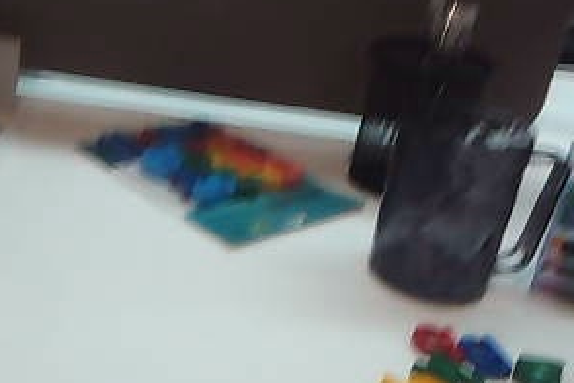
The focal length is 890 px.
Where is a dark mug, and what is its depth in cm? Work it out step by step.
Location: (461, 155)
Opposite edges: (446, 301), (494, 111)
Apparent size = √((494 − 446)² + (301 − 111)²) = 196 px
Real size ≈ 11.3 cm
Depth = focal length × real size / apparent size = 890 × 11.3 / 196 = 51.3 cm
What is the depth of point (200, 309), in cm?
46.7
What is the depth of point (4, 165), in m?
0.597
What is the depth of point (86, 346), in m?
0.421
